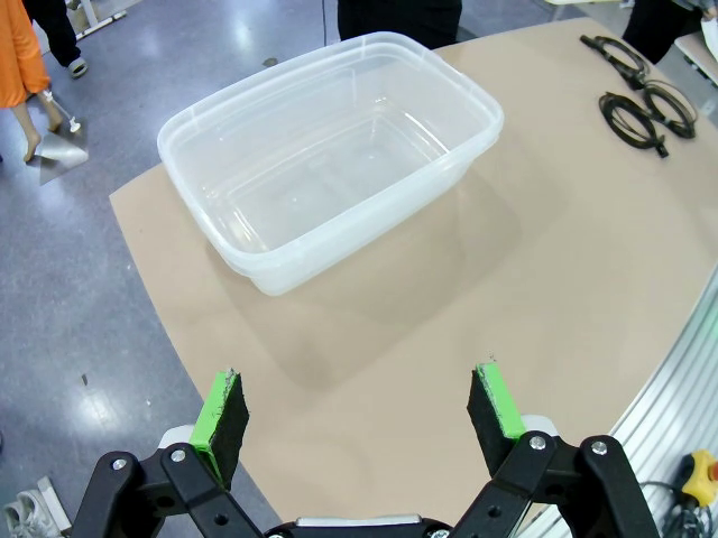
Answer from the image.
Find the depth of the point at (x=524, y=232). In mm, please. Its depth is about 475 millimeters.
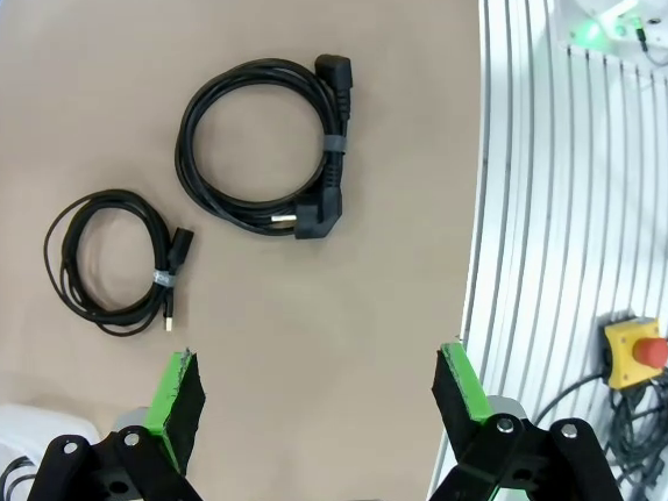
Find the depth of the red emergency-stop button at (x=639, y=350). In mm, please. Its depth is about 409 millimeters.
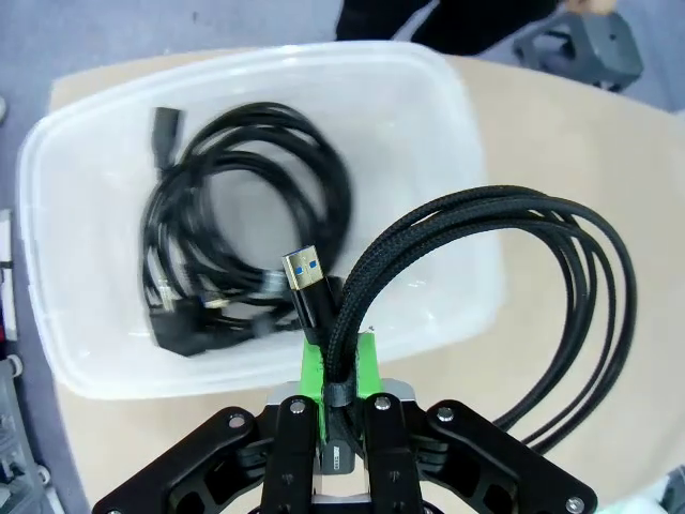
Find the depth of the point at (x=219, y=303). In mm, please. Its depth is about 261 millimeters.
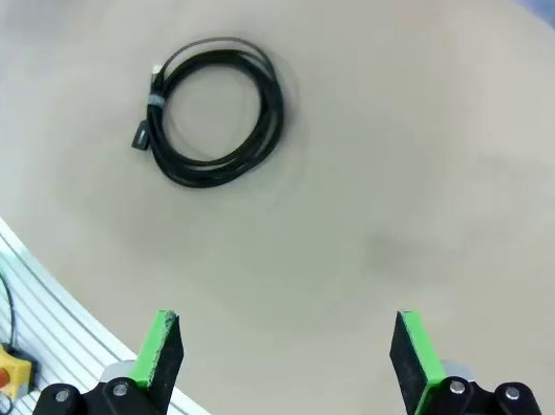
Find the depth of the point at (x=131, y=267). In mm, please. Its depth is about 382 millimeters.
